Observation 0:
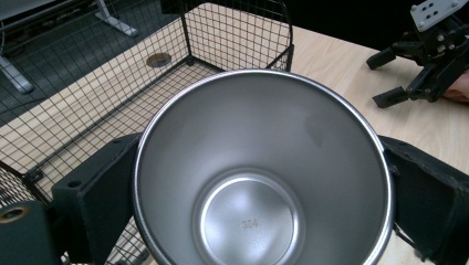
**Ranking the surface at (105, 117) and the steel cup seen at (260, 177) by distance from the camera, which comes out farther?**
The surface at (105, 117) is further away.

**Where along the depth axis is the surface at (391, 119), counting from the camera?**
That's 0.354 meters.

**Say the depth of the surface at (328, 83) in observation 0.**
It's 0.408 meters away.

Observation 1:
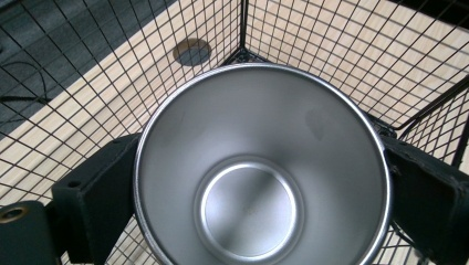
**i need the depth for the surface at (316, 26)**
Approximately 0.334 meters.

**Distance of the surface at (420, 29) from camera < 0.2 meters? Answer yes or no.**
No

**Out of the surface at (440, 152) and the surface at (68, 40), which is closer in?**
The surface at (440, 152).

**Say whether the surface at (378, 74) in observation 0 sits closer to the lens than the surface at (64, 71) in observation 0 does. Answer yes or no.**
Yes

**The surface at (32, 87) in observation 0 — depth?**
It's 1.353 meters away.

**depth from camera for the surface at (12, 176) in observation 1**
Close to 0.231 meters.

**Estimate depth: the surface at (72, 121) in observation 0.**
I'd say 0.374 meters.

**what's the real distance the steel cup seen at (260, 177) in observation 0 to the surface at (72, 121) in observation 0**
It's about 0.369 meters.

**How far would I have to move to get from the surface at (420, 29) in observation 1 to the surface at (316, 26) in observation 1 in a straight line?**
Estimated: 0.145 meters.

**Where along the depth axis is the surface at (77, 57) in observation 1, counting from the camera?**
Its depth is about 1.075 meters.

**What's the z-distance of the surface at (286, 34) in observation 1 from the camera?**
It's roughly 0.326 meters from the lens.

